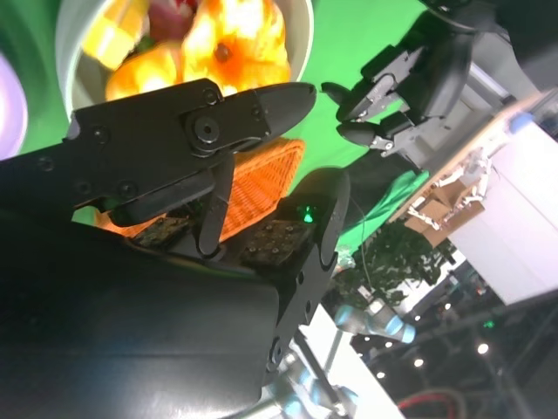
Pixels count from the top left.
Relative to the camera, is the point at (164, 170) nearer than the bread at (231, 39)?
yes
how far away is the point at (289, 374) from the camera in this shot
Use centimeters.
around 141.4 cm
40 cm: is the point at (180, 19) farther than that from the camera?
no
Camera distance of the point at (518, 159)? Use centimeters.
around 197.9 cm
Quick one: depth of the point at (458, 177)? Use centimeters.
around 204.7 cm
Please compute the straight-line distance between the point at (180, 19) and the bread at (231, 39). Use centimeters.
around 4.3 cm
